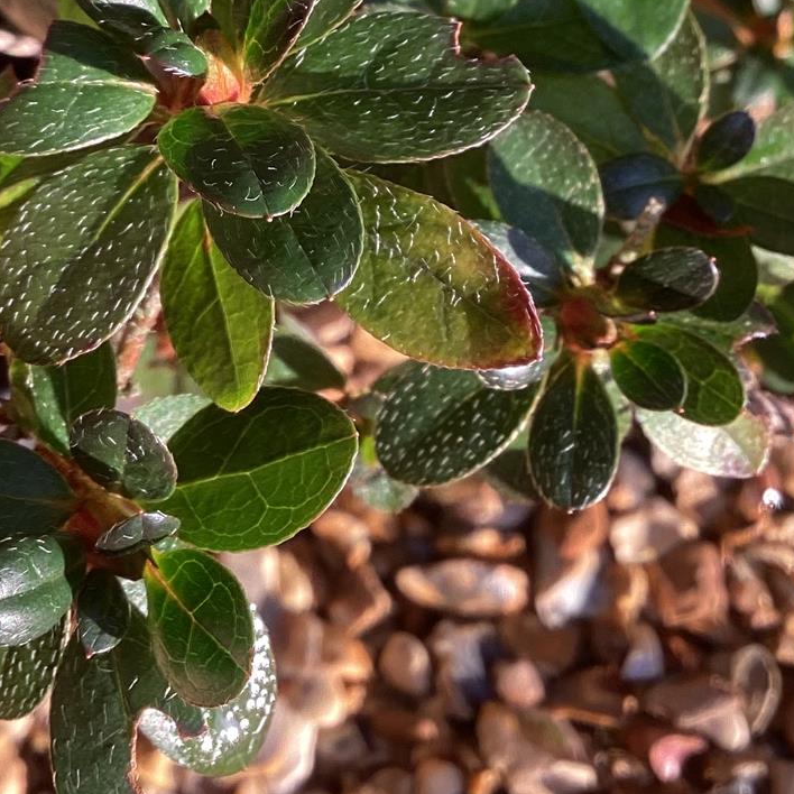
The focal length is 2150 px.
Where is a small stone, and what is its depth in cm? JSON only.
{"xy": [464, 587], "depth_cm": 28.6}
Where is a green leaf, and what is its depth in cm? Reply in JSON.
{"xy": [111, 766], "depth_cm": 16.4}
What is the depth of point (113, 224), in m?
0.165
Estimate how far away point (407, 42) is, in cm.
16.2
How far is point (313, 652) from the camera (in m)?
0.279
